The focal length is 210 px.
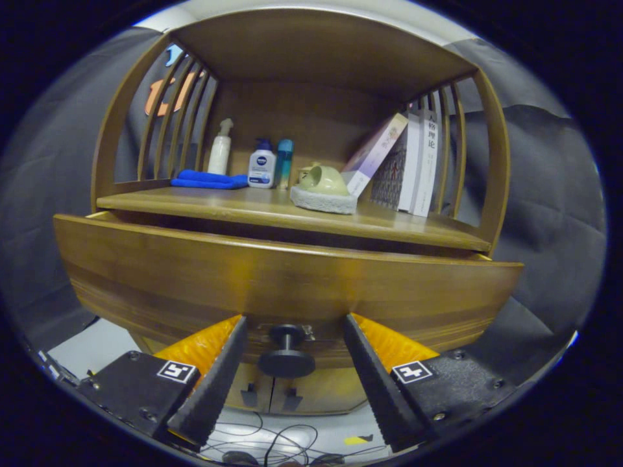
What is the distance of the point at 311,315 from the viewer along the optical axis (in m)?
0.142

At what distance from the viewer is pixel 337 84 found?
1.371 feet

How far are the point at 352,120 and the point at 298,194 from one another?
15.58 inches

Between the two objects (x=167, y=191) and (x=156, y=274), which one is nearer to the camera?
(x=156, y=274)

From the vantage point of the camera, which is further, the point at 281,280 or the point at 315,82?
the point at 315,82

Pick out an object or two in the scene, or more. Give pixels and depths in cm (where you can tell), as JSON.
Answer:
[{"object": "blue cloth", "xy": [209, 179], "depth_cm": 35.8}, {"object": "pale mug", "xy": [323, 181], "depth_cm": 22.5}, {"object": "dark round knob", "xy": [286, 353]}, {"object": "drawer", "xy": [281, 285], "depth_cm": 13.3}, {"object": "desk", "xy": [243, 206], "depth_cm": 19.8}]

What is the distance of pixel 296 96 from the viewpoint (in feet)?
1.434

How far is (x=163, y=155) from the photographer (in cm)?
29.3

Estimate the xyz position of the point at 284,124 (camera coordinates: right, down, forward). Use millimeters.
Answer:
(-65, -323, 464)

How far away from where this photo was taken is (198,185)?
0.347m

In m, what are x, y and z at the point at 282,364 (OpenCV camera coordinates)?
(-0.017, 0.095, 0.106)

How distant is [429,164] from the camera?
1.135 ft

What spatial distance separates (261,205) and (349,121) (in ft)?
1.383

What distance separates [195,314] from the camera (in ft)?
0.440

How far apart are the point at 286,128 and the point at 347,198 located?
1.217 ft

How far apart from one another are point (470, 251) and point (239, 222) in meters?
0.284

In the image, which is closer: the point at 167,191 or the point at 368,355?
the point at 368,355

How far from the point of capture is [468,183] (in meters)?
0.709
